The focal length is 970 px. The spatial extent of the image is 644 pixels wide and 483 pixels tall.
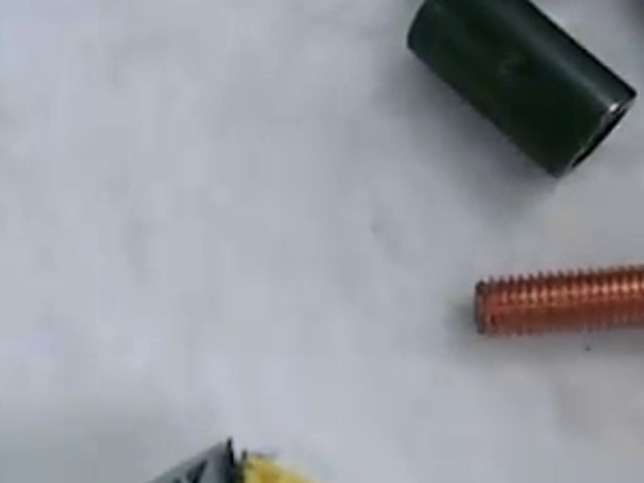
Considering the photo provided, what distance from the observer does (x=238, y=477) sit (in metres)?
0.124

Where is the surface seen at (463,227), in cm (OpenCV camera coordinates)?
(2.2, -0.2, 15.2)

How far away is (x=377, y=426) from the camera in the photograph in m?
0.144

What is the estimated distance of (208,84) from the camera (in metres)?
0.159

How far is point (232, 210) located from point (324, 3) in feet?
0.125

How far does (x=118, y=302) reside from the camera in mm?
150

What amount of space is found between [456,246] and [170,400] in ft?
0.165

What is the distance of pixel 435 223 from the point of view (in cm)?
15.2

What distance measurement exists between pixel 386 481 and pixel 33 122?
8.0cm

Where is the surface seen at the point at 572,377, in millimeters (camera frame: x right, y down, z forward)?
(38, 20, 146)

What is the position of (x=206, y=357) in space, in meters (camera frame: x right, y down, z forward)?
(-0.018, 0.018, 0.147)

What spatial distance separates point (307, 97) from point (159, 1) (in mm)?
30

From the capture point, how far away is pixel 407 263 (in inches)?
5.94

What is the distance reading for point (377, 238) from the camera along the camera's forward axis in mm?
152

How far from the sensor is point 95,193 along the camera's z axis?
15.4 centimetres

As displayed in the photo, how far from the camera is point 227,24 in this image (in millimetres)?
161

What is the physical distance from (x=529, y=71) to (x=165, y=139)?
0.187 ft

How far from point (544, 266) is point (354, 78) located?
0.043 m
